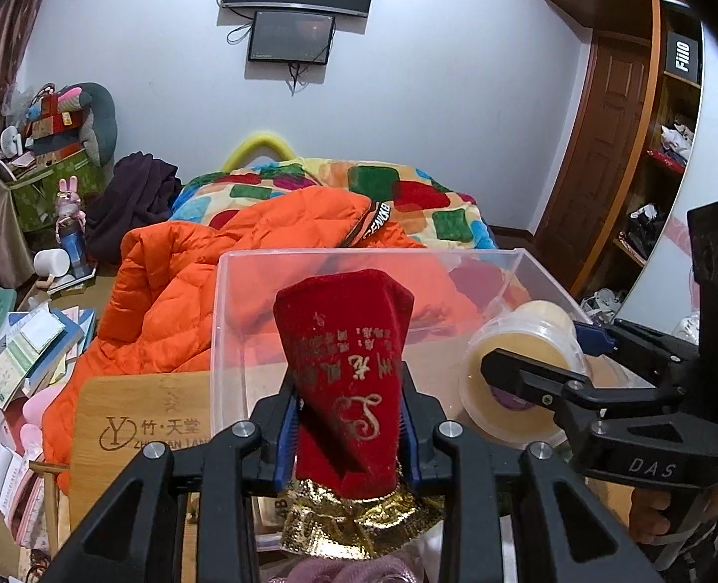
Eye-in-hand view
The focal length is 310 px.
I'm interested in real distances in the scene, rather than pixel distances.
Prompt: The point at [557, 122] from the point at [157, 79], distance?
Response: 267.1 cm

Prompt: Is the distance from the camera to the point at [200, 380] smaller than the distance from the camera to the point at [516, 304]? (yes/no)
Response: Yes.

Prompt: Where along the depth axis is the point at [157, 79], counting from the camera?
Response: The depth is 102.6 cm.

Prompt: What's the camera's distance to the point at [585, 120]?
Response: Approximately 153.5 cm.

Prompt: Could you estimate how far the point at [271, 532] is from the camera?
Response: The point at [271, 532] sits about 11.3 cm away.

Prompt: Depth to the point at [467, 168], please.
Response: Close to 187.2 cm.

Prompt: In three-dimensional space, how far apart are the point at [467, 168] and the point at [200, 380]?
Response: Best guess: 209.3 cm.

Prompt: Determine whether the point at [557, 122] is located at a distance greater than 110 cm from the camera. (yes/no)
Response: Yes.

